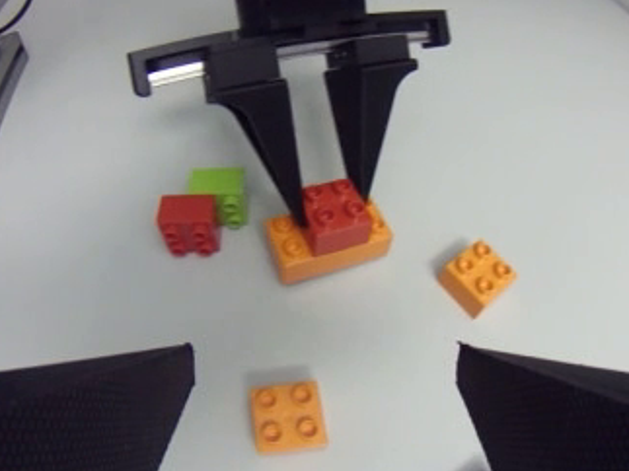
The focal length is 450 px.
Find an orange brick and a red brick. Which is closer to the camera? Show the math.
Orange brick: at (285, 407), depth ≈ 18.9 cm
Red brick: at (337, 217), depth ≈ 21.9 cm
Comparison: 18.9 < 21.9
Answer: orange brick
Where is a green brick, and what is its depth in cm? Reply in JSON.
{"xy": [217, 180], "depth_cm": 24.2}
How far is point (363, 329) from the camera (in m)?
0.233
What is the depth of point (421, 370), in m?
0.222
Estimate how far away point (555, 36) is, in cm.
44.4
